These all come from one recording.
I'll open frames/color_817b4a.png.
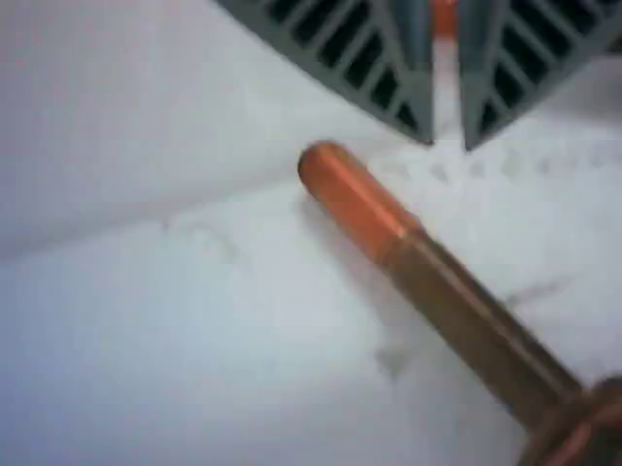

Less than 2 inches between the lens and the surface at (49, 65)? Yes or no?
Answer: no
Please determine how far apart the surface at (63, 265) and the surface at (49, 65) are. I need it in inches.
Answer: approx. 2.7 inches
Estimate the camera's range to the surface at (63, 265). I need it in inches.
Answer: approx. 6.4 inches
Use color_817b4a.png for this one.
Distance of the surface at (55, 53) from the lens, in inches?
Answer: approx. 5.3 inches
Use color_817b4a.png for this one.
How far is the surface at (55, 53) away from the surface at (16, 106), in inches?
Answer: approx. 0.8 inches
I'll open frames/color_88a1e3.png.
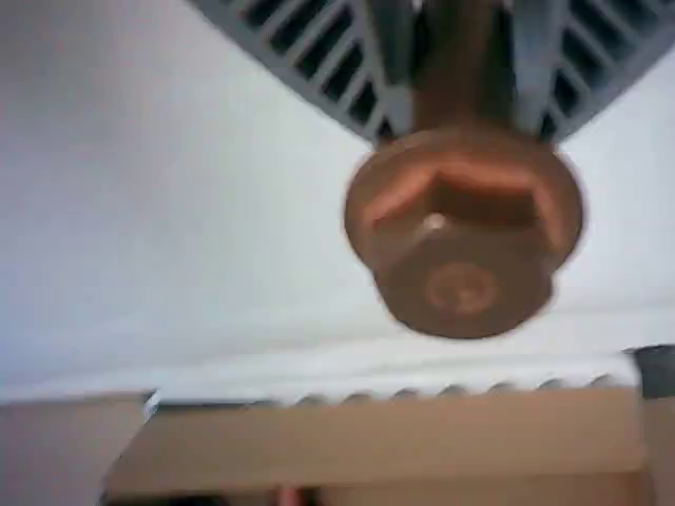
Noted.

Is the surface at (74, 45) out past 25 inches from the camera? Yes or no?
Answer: no
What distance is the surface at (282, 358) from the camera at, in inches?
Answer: approx. 10.5 inches
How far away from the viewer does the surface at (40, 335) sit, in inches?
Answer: approx. 9.9 inches
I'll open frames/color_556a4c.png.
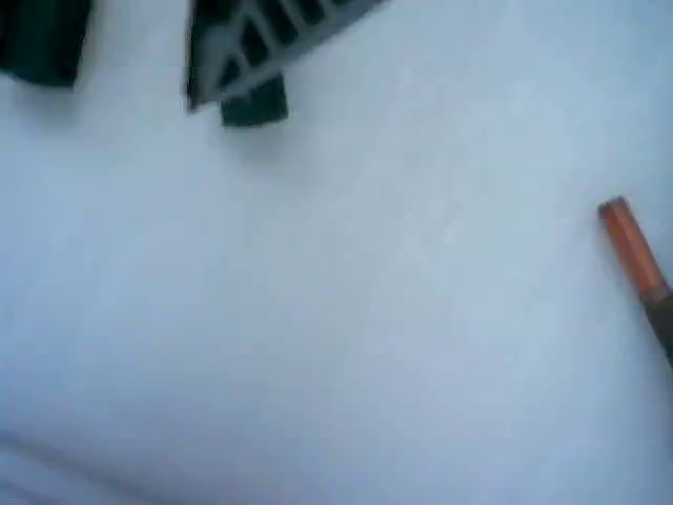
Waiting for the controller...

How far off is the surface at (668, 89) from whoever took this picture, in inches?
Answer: approx. 11.5 inches
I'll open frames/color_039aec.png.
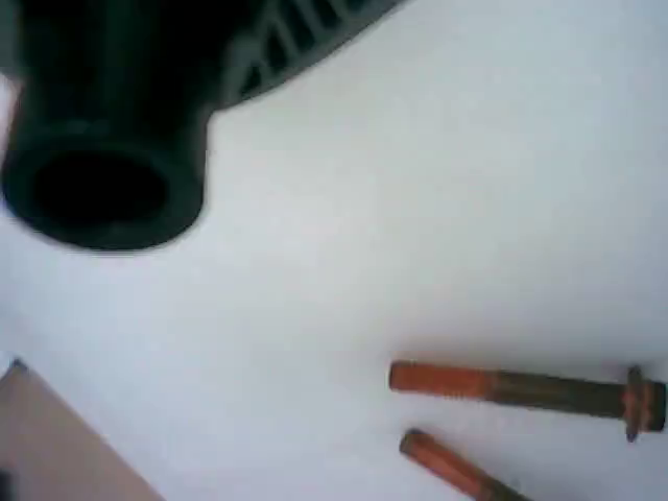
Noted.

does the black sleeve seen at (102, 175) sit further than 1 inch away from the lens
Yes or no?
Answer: yes
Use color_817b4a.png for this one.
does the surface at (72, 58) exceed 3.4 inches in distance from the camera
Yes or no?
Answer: yes
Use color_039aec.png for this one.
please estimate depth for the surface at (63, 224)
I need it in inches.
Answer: approx. 2.5 inches
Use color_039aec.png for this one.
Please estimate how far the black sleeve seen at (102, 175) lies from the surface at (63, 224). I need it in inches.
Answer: approx. 0.3 inches
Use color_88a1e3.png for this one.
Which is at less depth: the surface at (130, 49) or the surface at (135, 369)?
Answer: the surface at (135, 369)
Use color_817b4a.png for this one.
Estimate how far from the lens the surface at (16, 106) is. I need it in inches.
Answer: approx. 5.5 inches
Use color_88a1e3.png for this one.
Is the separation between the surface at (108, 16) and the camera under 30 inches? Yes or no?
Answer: yes
